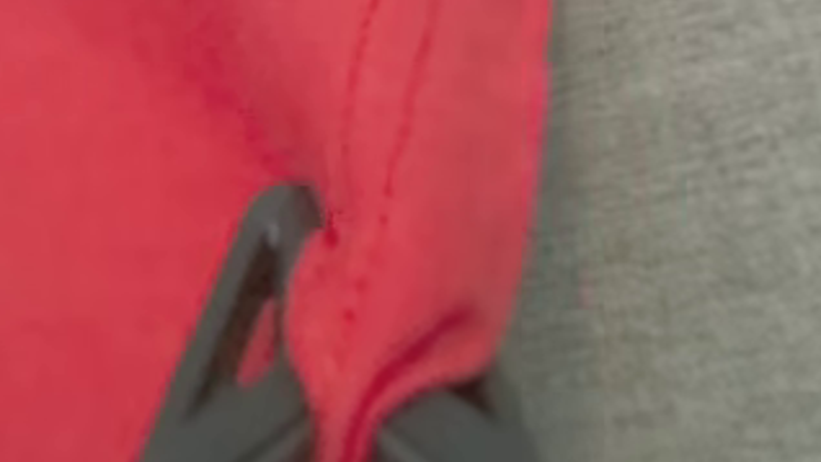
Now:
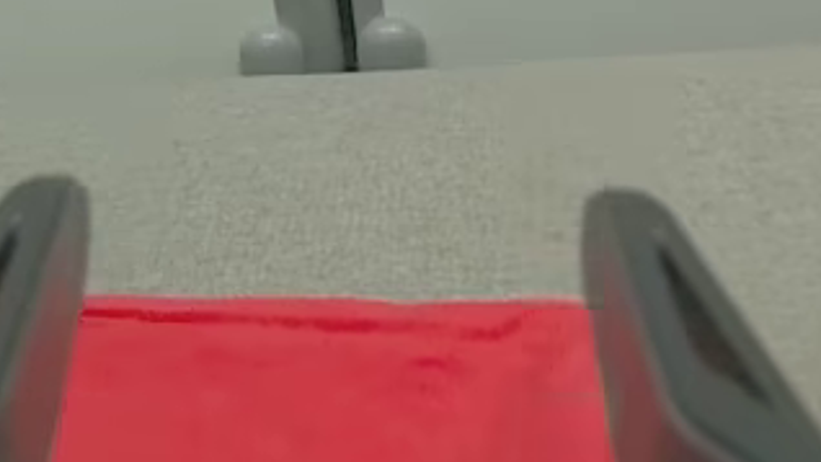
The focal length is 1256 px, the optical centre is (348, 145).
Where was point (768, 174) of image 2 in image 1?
out of view
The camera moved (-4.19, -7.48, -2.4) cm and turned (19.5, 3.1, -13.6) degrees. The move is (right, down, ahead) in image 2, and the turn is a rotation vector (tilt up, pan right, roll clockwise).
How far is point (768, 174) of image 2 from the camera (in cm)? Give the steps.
Same point in image 1: out of view, so can't triangulate
Depth by eye ≈ 34.8 cm
